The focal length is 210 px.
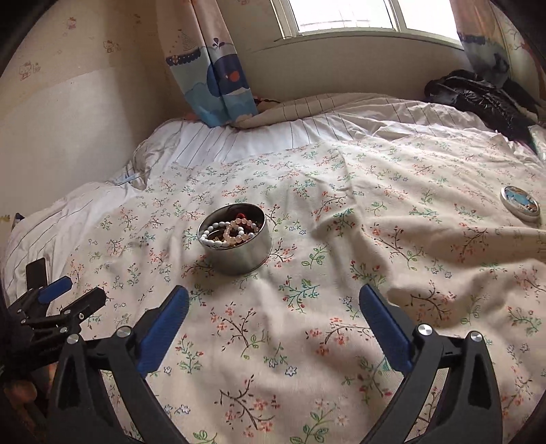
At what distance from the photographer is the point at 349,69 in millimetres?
783

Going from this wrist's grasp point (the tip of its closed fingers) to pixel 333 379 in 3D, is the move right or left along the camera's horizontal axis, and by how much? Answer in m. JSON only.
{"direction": "right", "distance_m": 0.044}

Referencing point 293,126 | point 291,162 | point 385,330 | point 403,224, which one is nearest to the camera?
point 385,330

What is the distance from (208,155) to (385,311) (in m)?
0.77

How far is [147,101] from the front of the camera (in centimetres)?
86.7

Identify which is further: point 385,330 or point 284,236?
point 284,236

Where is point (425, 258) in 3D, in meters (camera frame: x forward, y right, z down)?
(0.191, 0.171, 0.032)

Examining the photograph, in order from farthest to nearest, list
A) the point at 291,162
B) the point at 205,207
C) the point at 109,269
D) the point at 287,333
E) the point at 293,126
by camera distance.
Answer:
the point at 293,126 → the point at 291,162 → the point at 205,207 → the point at 109,269 → the point at 287,333

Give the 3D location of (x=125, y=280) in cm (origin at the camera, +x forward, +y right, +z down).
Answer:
(29.5, -26.2, 9.0)

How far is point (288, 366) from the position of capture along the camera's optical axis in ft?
0.48

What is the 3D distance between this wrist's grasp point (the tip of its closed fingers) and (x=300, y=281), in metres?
0.11

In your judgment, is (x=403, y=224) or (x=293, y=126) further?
(x=293, y=126)

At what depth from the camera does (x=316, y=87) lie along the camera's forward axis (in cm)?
88.5

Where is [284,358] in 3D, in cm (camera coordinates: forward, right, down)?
(15.3, 0.9, 10.8)

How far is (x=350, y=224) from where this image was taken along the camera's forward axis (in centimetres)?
24.6

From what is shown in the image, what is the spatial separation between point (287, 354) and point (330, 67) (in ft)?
3.81

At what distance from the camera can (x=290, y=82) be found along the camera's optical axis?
35.27 inches

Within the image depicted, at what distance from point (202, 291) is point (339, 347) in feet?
0.60

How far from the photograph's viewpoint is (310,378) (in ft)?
0.43

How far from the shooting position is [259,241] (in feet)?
0.87

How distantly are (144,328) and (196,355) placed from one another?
142 millimetres

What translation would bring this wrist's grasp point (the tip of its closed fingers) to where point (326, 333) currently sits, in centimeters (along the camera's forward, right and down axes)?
(2.6, 4.2, 5.0)

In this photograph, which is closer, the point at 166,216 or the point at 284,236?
the point at 284,236

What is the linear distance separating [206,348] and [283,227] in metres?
0.20

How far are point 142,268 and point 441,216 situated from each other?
47.1 centimetres

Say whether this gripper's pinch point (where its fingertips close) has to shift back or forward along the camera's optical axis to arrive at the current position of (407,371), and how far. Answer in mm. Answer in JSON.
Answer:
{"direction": "back", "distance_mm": 77}

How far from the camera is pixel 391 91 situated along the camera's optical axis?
791mm
